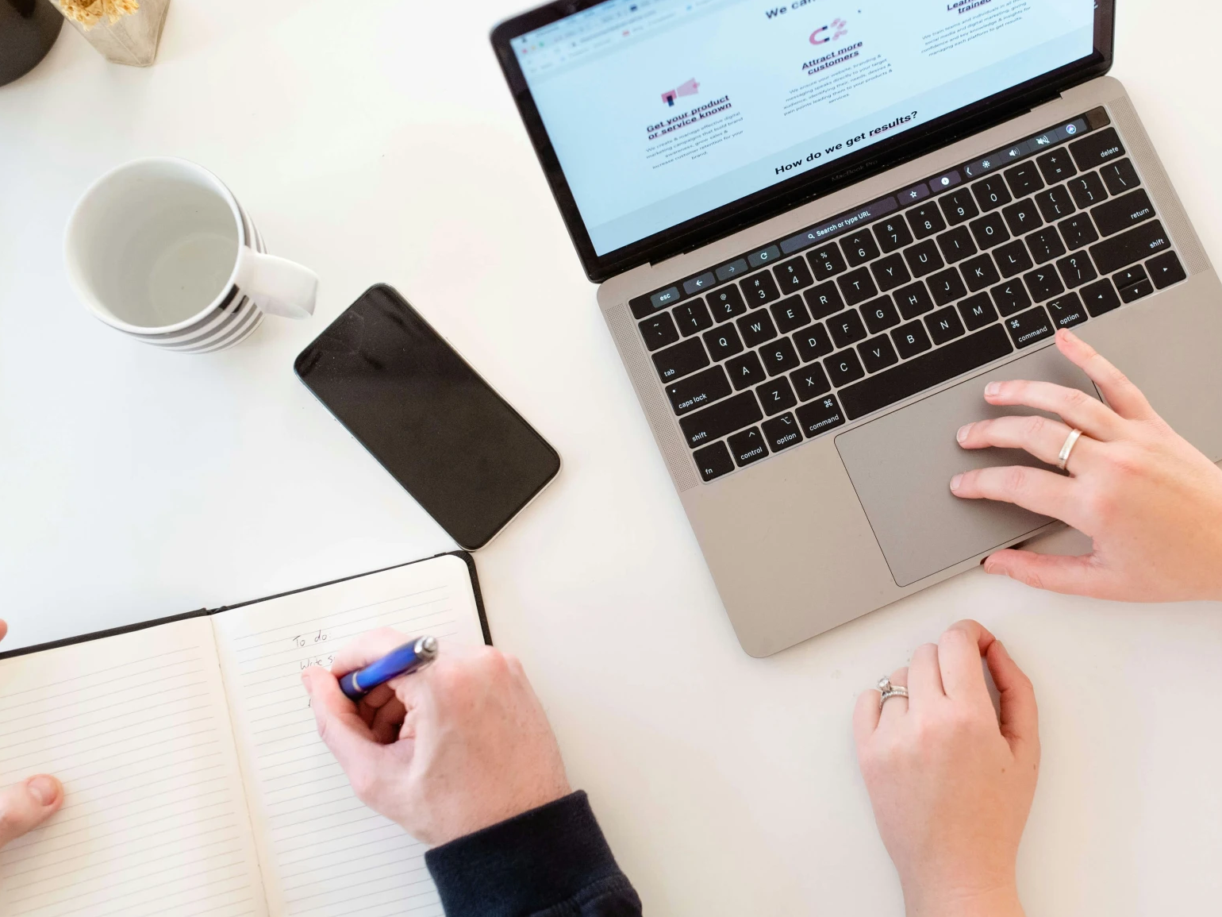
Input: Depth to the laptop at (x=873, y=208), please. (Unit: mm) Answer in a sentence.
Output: From the viewpoint of this photo, the laptop at (x=873, y=208) is 660 mm away.
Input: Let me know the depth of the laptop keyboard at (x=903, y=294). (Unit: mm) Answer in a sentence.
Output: Seen from the camera, the laptop keyboard at (x=903, y=294) lies at a depth of 654 mm.
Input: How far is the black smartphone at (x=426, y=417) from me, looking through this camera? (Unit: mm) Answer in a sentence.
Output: The black smartphone at (x=426, y=417) appears at a camera distance of 661 mm.
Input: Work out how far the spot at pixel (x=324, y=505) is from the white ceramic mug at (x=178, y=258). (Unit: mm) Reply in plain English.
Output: Straight-line distance, the spot at pixel (x=324, y=505) to the white ceramic mug at (x=178, y=258): 146 mm.
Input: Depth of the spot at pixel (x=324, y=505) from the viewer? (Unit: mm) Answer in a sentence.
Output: The photo places the spot at pixel (x=324, y=505) at a depth of 658 mm.
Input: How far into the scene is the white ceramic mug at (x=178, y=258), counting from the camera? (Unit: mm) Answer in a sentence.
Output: From the lens, the white ceramic mug at (x=178, y=258) is about 655 mm away.
